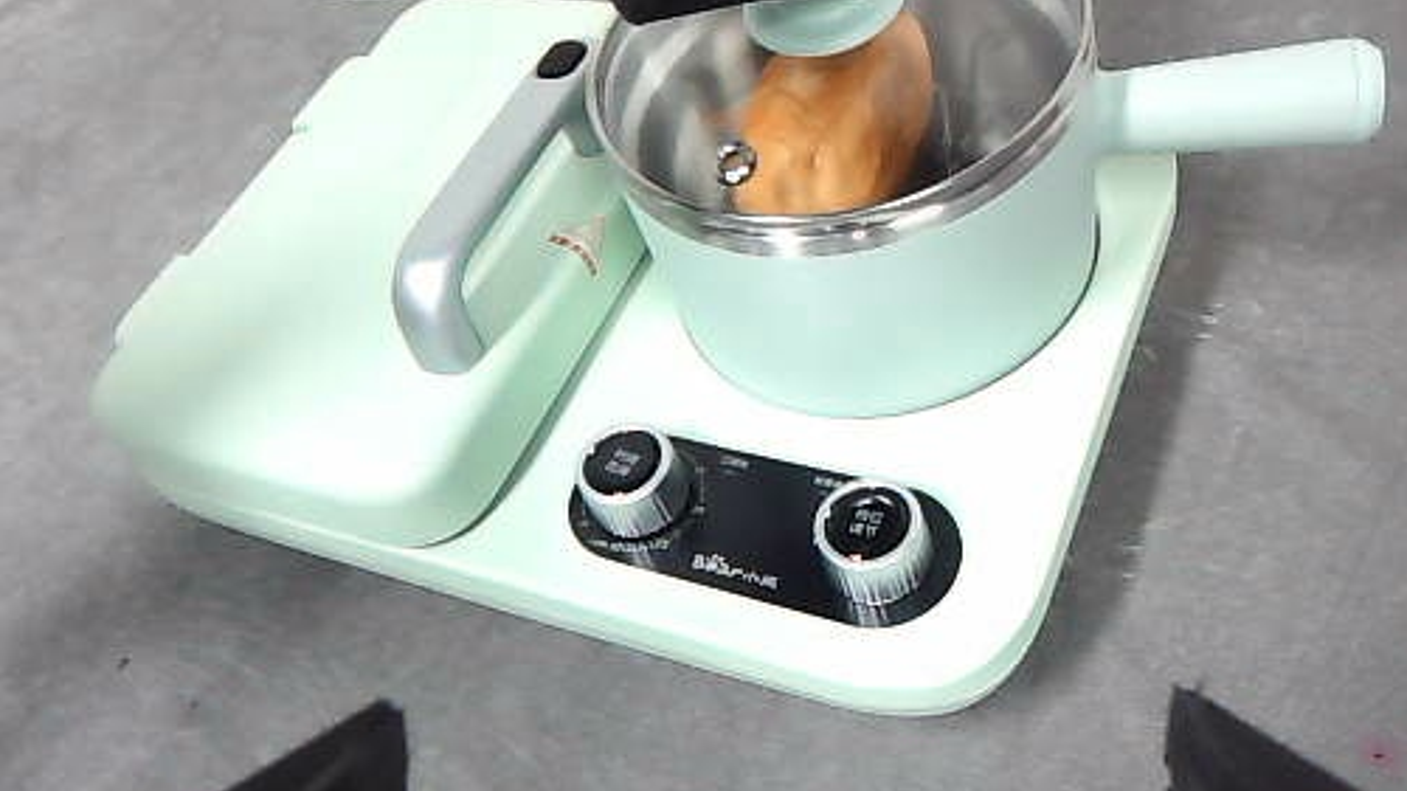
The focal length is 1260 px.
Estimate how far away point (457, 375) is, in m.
0.423
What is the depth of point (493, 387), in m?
0.423
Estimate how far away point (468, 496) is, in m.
0.418
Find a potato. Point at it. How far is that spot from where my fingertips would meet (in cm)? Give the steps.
Where the fingertips would meet: at (795, 739), depth ≈ 12.3 cm
Potato: at (834, 128), depth ≈ 38.9 cm
Ahead = object depth - fingertip depth = 38.9 - 12.3 = 26.6 cm
Right of the fingertips ≈ 1.4 cm
Down from the fingertips ≈ -12.4 cm
Straight-line distance = √(ahead² + right² + down²) = √(26.6² + 1.4² + (-12.4)²) = 29.4 cm
